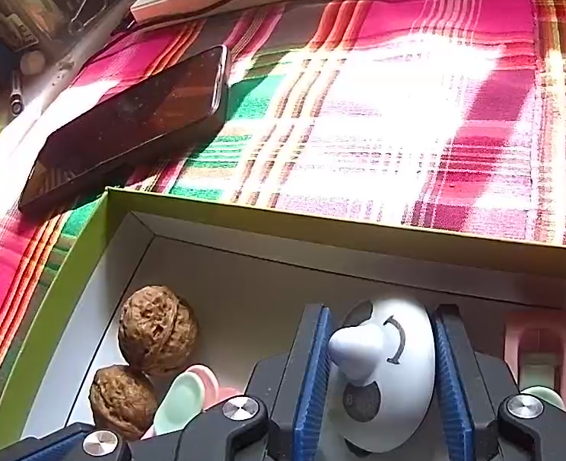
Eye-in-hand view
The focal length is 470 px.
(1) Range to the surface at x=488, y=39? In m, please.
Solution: 0.195 m
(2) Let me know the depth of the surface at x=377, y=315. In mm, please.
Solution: 115 mm
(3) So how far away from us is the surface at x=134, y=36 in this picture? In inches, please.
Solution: 15.2 in
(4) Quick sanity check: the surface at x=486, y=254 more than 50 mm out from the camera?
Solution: yes
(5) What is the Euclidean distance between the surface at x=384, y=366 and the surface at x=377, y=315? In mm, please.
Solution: 14 mm
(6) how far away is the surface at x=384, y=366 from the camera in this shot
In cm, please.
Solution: 10.6 cm
